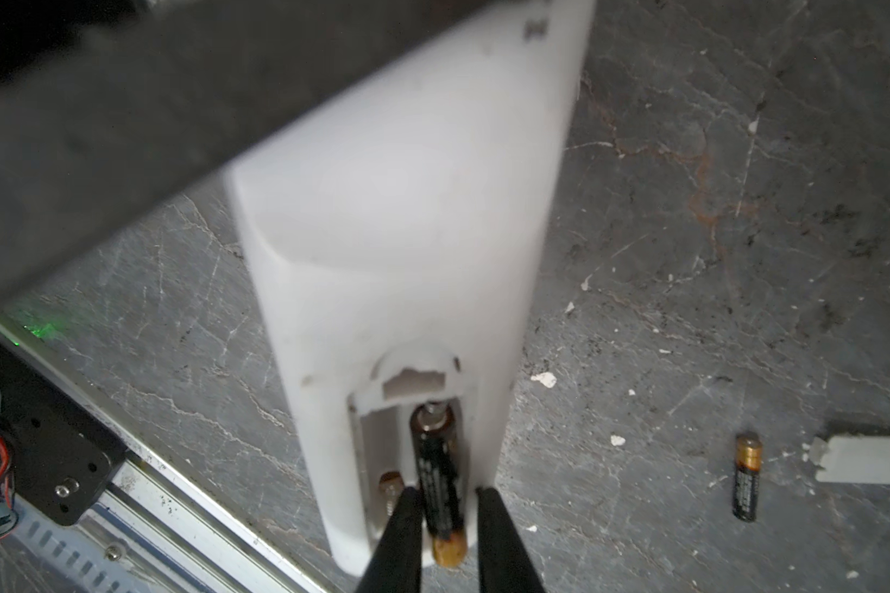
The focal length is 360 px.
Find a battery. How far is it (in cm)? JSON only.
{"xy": [747, 442], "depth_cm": 18.7}
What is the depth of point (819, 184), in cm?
16.2
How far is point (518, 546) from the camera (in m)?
0.069
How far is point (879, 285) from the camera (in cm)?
17.0
